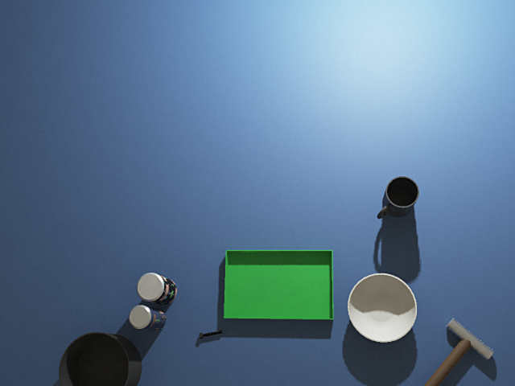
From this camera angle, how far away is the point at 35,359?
147.3 cm

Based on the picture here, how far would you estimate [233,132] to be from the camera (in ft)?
5.12

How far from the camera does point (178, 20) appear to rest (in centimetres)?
166.6

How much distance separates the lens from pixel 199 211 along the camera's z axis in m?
1.52

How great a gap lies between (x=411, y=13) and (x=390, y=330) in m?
0.83

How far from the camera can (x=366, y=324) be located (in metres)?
1.38

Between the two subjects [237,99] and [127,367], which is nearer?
[127,367]

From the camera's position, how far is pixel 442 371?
1324mm

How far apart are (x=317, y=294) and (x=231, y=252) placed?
0.775ft

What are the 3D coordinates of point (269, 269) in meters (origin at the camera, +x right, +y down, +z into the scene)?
(0.031, 0.189, 1.452)

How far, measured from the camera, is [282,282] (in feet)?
4.73

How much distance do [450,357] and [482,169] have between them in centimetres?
46.1

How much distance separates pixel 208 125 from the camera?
157.3cm

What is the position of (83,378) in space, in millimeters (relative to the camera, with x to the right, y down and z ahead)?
(-425, 452, 1442)

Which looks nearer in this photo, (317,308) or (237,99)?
(317,308)

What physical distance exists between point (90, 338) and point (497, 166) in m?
1.08

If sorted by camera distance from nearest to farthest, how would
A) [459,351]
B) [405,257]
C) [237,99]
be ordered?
[459,351] → [405,257] → [237,99]
